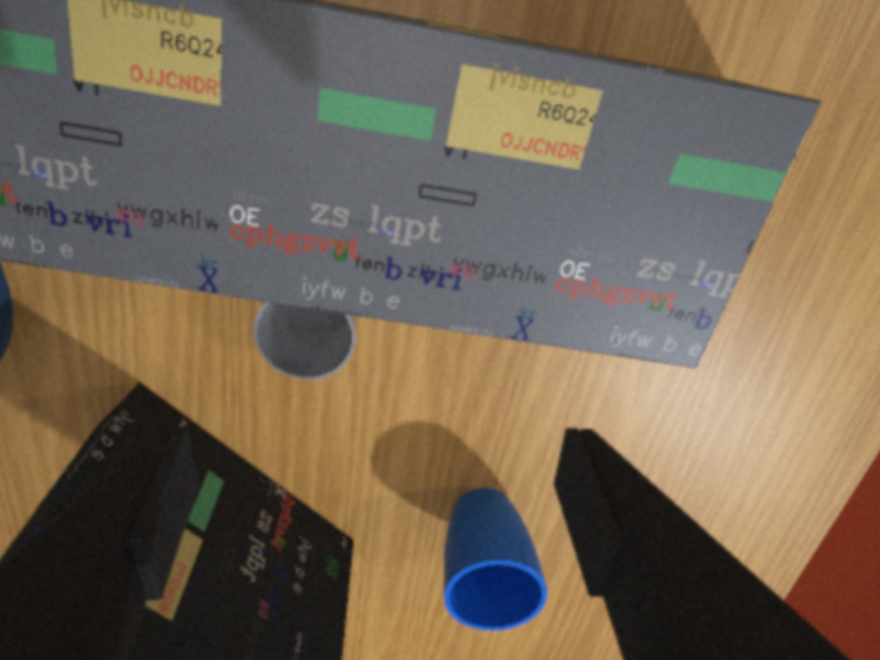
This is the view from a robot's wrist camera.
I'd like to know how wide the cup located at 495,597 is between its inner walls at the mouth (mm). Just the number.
41
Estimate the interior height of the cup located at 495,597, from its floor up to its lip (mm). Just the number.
53
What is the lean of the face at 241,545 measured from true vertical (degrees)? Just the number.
0
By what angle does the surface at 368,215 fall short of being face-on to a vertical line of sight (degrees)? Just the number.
0
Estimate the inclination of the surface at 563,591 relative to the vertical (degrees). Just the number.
90
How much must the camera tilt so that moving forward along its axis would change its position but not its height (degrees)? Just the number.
64
